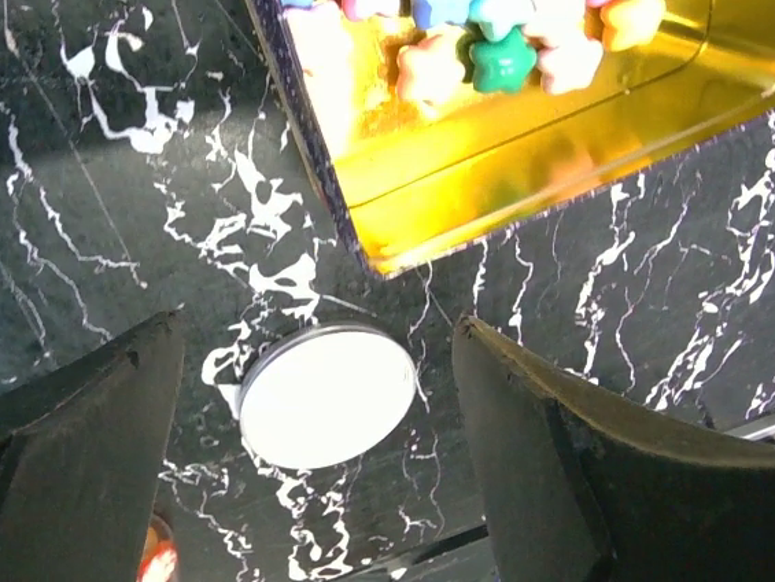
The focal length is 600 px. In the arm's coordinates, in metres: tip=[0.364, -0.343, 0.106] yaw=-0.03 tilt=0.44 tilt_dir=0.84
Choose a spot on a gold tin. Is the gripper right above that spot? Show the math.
Gold tin: pixel (430, 176)
Where the gripper would land: (249, 192)
Gap right in the image ≈ 0.069 m
Gap up in the image ≈ 0.001 m
Image right, in the arm's axes = (cos(yaw), sin(yaw)) = (cos(-0.03), sin(-0.03)) = (1.000, -0.030)
Image up, in the arm's axes = (-sin(yaw), cos(yaw)) = (0.030, 1.000)
Move = gap right · image right + gap up · image up = 0.069 · (1.000, -0.030) + 0.001 · (0.030, 1.000) = (0.069, -0.001) m
Goal = tip + move = (0.364, -0.343) + (0.069, -0.001) = (0.433, -0.344) m
Distance to move = √(0.069² + (-0.001)²) = 0.069 m
Lined up (within 0.02 m)? 0.069 ≥ 0.02, so no
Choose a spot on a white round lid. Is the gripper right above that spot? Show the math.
White round lid: pixel (328, 389)
Where the gripper would land: (249, 192)
Gap right in the image ≈ 0.028 m
Gap up in the image ≈ -0.098 m
Image right, in the arm's axes = (cos(yaw), sin(yaw)) = (cos(-0.03), sin(-0.03)) = (1.000, -0.030)
Image up, in the arm's axes = (-sin(yaw), cos(yaw)) = (0.030, 1.000)
Move = gap right · image right + gap up · image up = 0.028 · (1.000, -0.030) + (-0.098) · (0.030, 1.000) = (0.025, -0.099) m
Goal = tip + move = (0.364, -0.343) + (0.025, -0.099) = (0.389, -0.442) m
Distance to move = √(0.025² + (-0.099)²) = 0.102 m
Lined up (within 0.02 m)? 0.102 ≥ 0.02, so no
